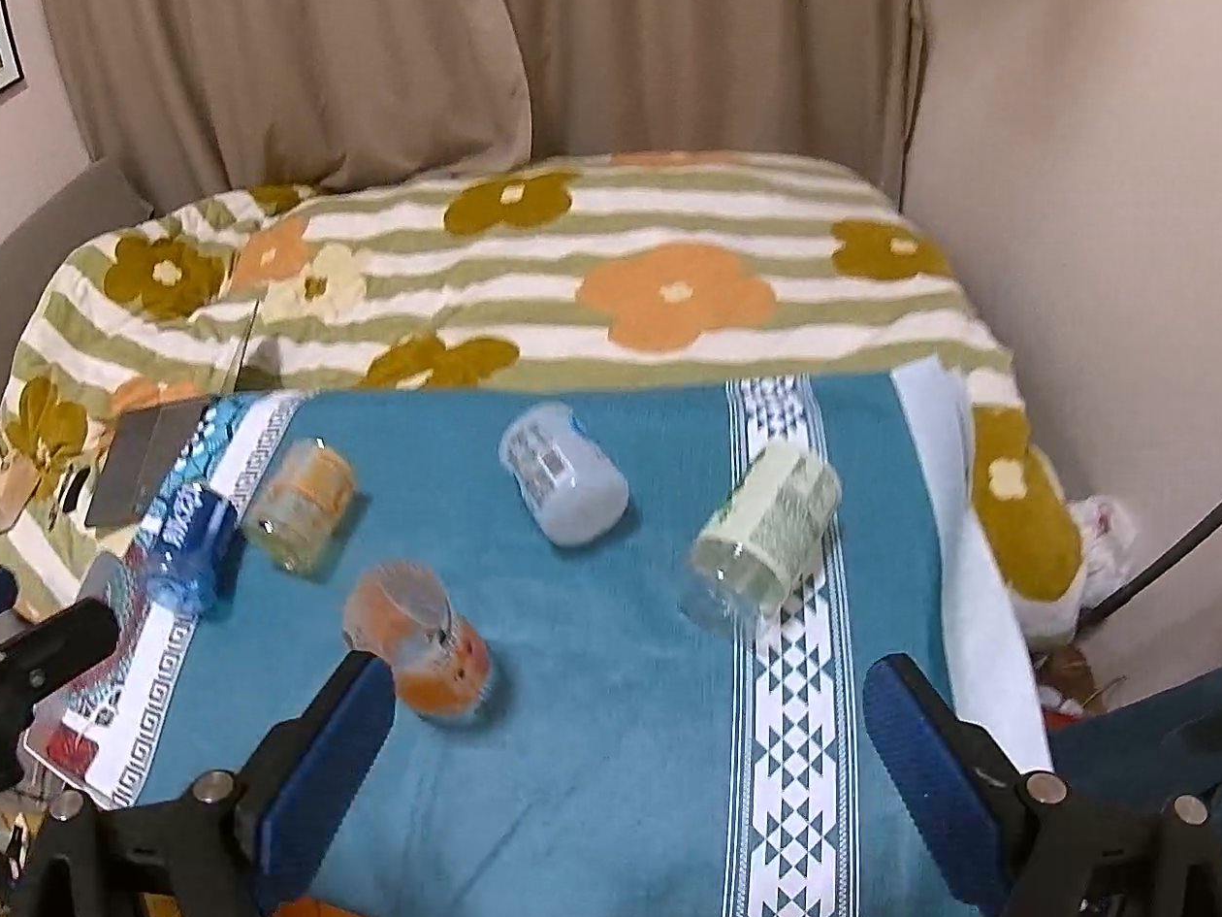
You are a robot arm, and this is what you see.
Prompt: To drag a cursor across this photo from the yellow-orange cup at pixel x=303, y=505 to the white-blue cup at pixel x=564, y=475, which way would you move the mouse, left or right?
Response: right

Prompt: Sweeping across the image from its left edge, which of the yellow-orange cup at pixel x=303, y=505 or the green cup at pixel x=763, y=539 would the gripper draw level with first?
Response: the yellow-orange cup

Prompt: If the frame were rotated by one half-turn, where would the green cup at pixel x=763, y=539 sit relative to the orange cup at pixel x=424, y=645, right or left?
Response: left

